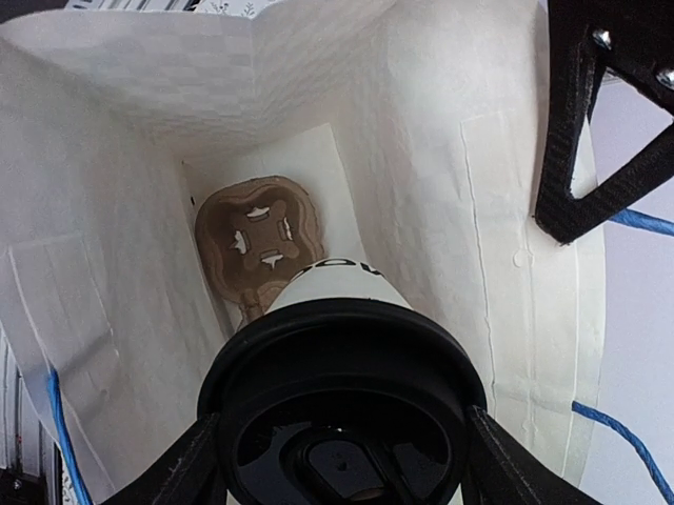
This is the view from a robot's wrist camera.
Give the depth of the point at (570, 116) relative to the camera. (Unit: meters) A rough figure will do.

0.08m.

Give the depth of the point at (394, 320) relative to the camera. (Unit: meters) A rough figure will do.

0.09m.

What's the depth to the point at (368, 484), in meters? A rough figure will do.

0.08m.

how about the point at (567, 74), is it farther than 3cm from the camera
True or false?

True.

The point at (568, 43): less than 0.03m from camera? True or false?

False.

